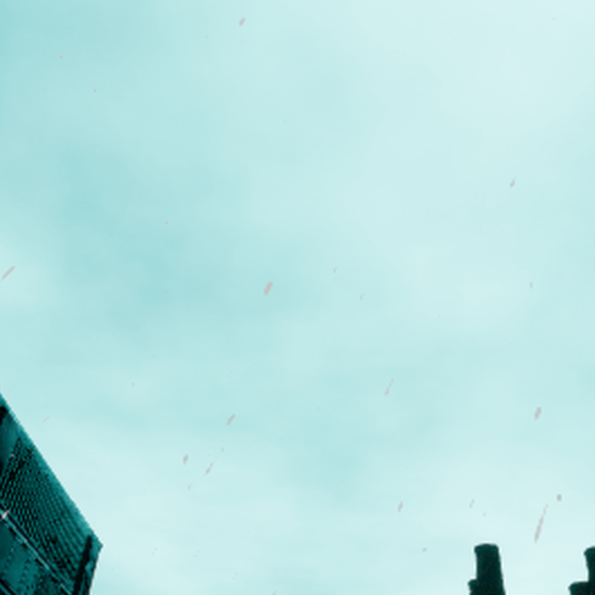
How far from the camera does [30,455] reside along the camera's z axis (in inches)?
864

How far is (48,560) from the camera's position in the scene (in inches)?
887

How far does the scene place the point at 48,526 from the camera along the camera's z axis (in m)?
22.7

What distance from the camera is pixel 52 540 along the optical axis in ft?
75.3
